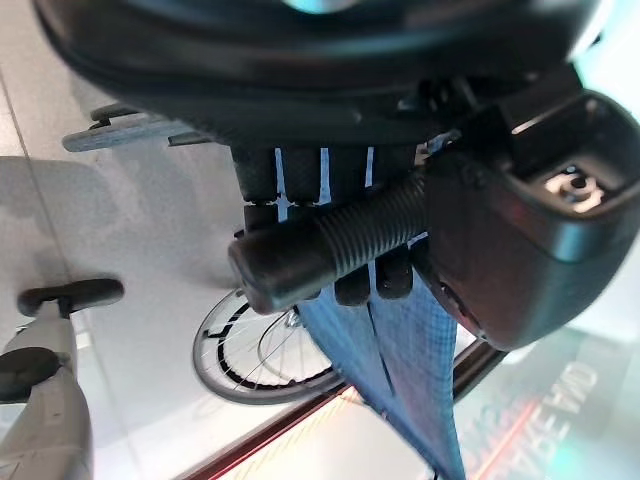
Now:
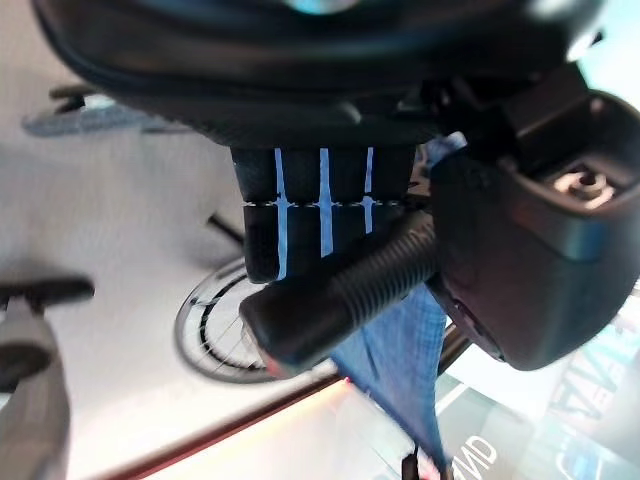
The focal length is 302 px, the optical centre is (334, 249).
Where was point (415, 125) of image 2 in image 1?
on the gripper
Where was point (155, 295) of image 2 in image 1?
hidden
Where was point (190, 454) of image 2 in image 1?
[318, 408]
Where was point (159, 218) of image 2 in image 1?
hidden
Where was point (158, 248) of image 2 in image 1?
hidden
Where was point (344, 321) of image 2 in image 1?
moved
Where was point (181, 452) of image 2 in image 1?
[311, 407]
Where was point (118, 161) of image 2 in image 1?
hidden
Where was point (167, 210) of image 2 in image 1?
hidden
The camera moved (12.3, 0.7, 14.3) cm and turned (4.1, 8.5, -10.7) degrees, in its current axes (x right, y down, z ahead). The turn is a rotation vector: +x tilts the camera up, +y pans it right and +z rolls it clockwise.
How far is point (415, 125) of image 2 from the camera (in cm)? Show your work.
In image 1: it moves with the camera, so can't triangulate
Estimated depth ≈ 7.8 cm
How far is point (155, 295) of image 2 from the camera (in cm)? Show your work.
In image 1: hidden, so can't triangulate
Estimated depth ≈ 80.8 cm
